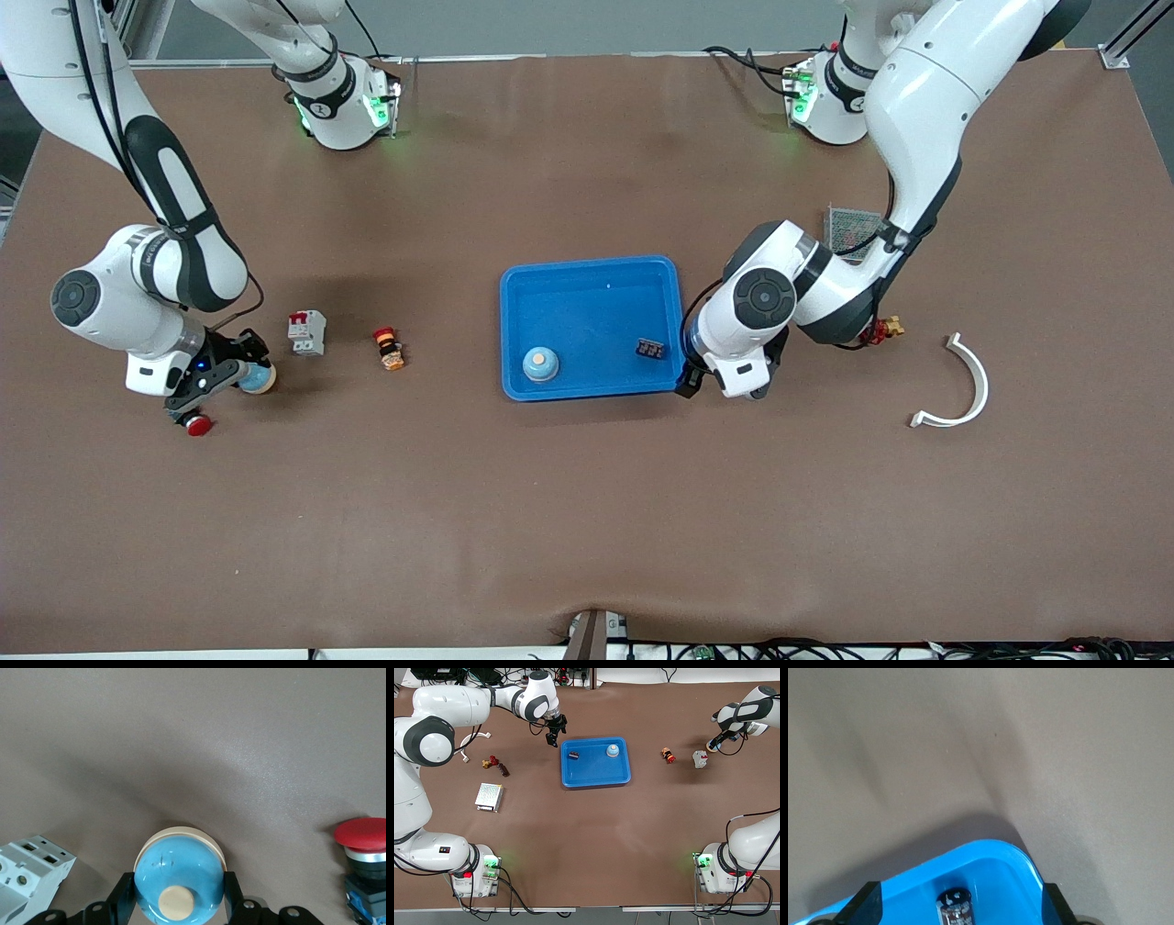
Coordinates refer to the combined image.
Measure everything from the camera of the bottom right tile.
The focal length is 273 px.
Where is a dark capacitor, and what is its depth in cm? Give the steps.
Location: (956, 920)
Opposite edges: (940, 924), (974, 918)
Span in pixels = sqrt((974 - 940)^2 + (924 - 918)^2) = 35 px
True span: about 2.8 cm
Depth = focal length * true span / span in pixels = 273 * 2.8 / 35 = 21.8 cm
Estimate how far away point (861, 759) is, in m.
0.219
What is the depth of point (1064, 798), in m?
0.217
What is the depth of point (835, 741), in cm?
21.6
